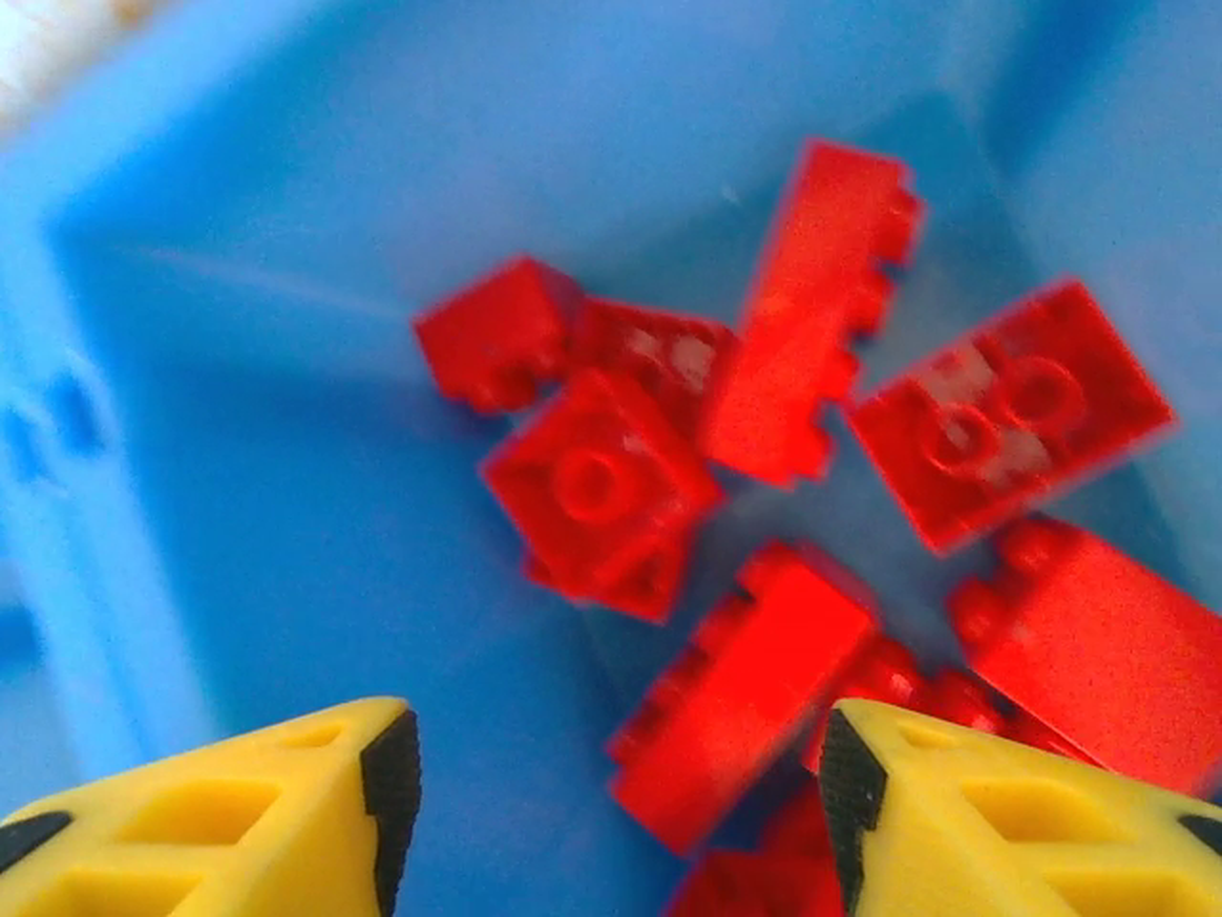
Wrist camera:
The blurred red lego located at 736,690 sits 14 cm from the camera.
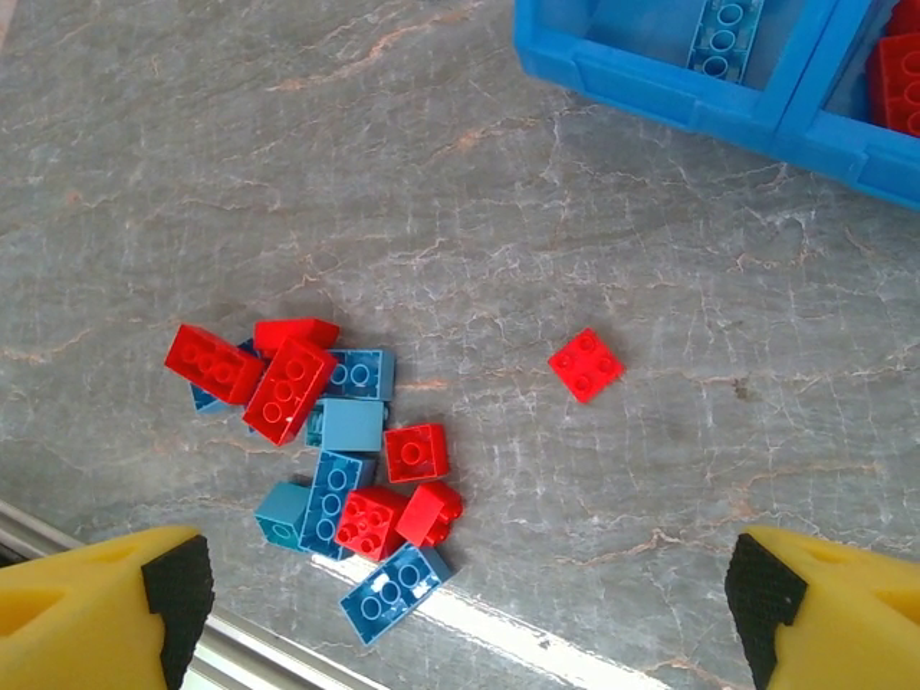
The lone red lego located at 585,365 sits 32 cm from the camera.
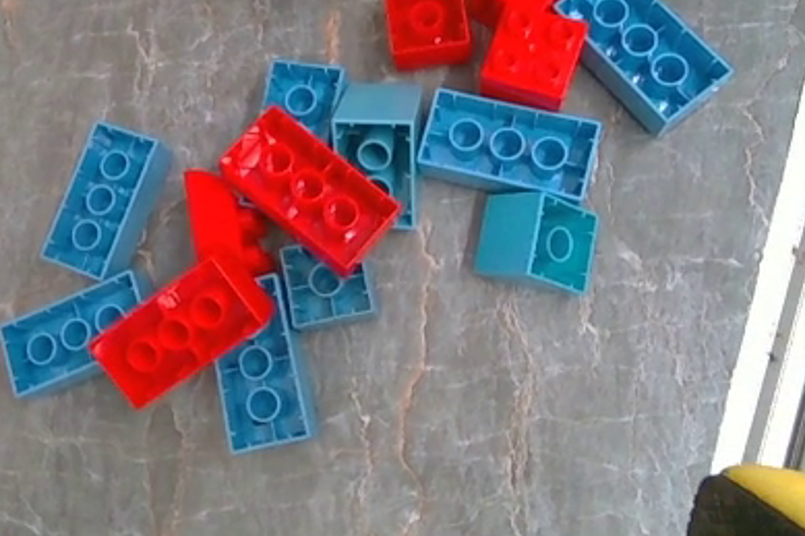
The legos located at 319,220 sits 30 cm from the camera.
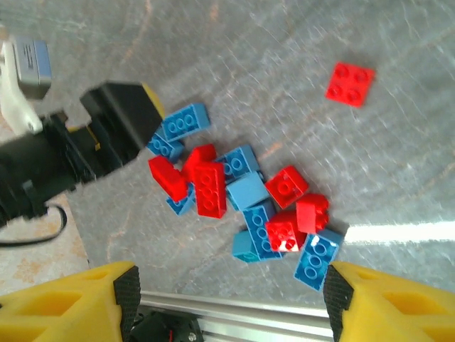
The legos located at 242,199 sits 31 cm from the camera.
